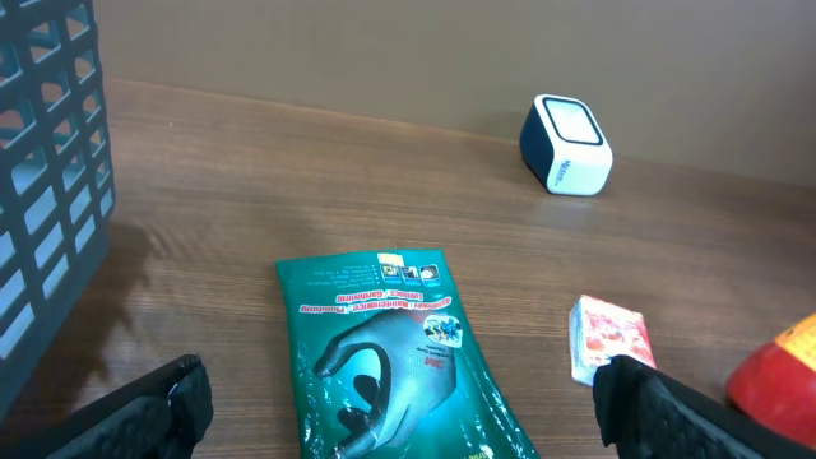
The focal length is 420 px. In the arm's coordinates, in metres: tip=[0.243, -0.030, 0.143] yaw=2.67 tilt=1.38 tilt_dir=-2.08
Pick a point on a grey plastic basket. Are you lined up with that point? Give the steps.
Grey plastic basket: pixel (58, 196)
Where the gripper would land if lowered straight down: below the image
Offset right in the image ≈ -0.173 m
Offset up in the image ≈ 0.124 m
Image right, in the arm's axes = (cos(yaw), sin(yaw)) = (cos(2.67), sin(2.67)) = (-0.891, 0.454)
Image up, in the arm's axes = (-sin(yaw), cos(yaw)) = (-0.454, -0.891)
Move = offset right × image right + offset up × image up = -0.173 × (-0.891, 0.454) + 0.124 × (-0.454, -0.891) = (0.098, -0.189) m
Target = tip + move = (0.243, -0.030) + (0.098, -0.189) = (0.341, -0.219) m
Distance to move = √(0.098² + (-0.189)²) = 0.213 m
Lined up (within 0.02 m)? 0.213 ≥ 0.02, so no
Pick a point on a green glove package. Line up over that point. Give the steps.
Green glove package: pixel (398, 397)
Where the gripper would land if lowered straight down: below the image
Offset right in the image ≈ 0.023 m
Offset up in the image ≈ 0.080 m
Image right, in the arm's axes = (cos(yaw), sin(yaw)) = (cos(2.67), sin(2.67)) = (-0.891, 0.454)
Image up, in the arm's axes = (-sin(yaw), cos(yaw)) = (-0.454, -0.891)
Move = offset right × image right + offset up × image up = 0.023 × (-0.891, 0.454) + 0.080 × (-0.454, -0.891) = (-0.057, -0.061) m
Target = tip + move = (0.243, -0.030) + (-0.057, -0.061) = (0.186, -0.091) m
Distance to move = √((-0.057)² + (-0.061)²) = 0.083 m
Lined up before the move (within 0.02 m)? 0.083 ≥ 0.02, so no
